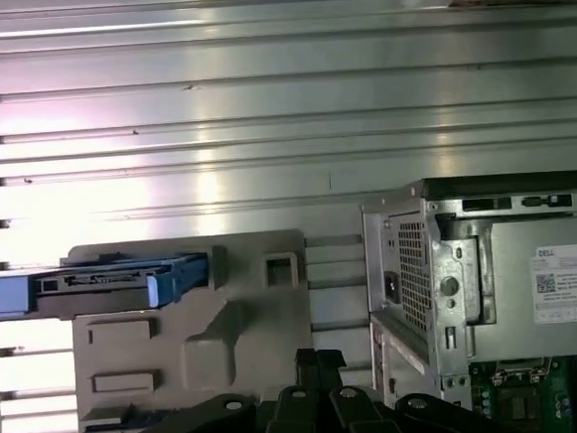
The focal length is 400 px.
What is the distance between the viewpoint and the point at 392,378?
0.964ft

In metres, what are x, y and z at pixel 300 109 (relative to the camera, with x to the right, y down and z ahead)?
(0.012, -0.103, 0.379)

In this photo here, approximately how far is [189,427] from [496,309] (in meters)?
0.184

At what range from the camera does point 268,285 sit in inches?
13.06

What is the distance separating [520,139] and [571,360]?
211 millimetres

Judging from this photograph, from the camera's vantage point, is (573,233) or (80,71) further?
(80,71)

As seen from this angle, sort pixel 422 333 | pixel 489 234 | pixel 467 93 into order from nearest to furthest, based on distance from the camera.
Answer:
pixel 489 234
pixel 422 333
pixel 467 93

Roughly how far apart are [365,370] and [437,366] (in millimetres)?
181

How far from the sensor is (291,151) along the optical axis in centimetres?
37.7

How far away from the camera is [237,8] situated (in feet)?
1.255

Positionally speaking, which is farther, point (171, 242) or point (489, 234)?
point (171, 242)

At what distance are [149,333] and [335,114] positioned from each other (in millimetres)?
264

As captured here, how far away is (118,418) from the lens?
13.12 inches

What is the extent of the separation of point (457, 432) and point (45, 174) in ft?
1.316

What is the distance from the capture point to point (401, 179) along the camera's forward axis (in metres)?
0.378

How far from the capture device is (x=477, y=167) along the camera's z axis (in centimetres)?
38.0

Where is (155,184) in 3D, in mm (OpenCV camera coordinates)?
(-126, -31, 374)

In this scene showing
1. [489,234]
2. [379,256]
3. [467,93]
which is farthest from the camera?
[467,93]

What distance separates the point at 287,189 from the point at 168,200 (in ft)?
0.372

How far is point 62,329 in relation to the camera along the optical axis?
368 mm

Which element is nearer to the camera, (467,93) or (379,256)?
(379,256)

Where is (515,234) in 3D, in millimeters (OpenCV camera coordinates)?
(127, 10, 217)

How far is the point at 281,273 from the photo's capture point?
35.0 centimetres
